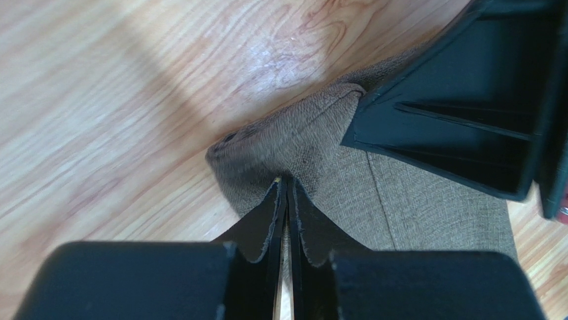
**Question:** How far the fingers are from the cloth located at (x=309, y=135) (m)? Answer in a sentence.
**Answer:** The gap from the gripper tips to the cloth located at (x=309, y=135) is around 0.026 m.

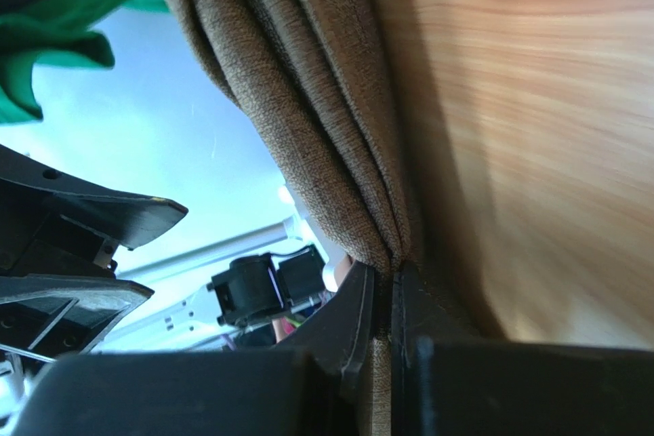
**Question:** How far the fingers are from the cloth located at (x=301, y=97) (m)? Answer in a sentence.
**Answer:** The gap from the gripper tips to the cloth located at (x=301, y=97) is around 0.061 m.

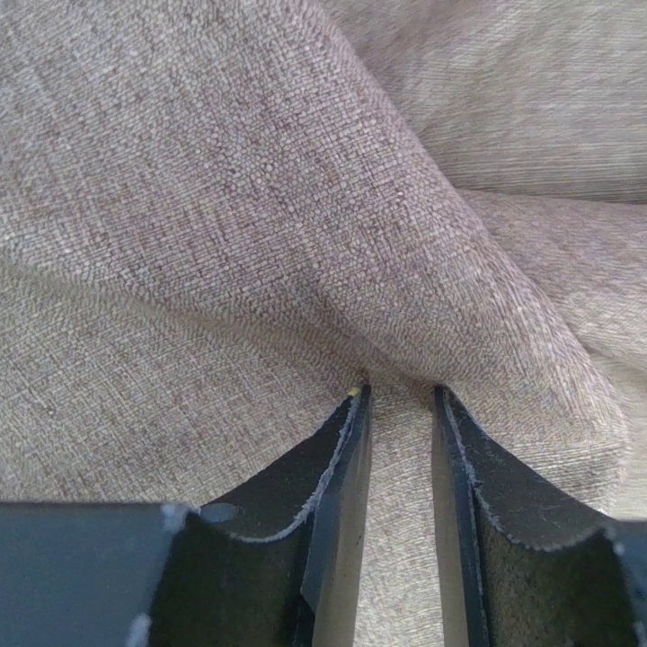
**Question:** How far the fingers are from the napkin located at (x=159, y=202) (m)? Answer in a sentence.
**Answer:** The gap from the gripper tips to the napkin located at (x=159, y=202) is around 0.074 m.

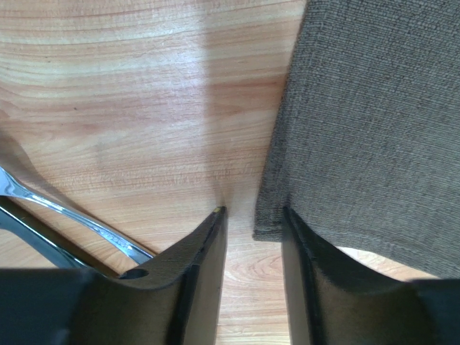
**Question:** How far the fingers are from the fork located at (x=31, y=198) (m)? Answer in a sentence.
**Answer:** The gap from the gripper tips to the fork located at (x=31, y=198) is around 0.103 m.

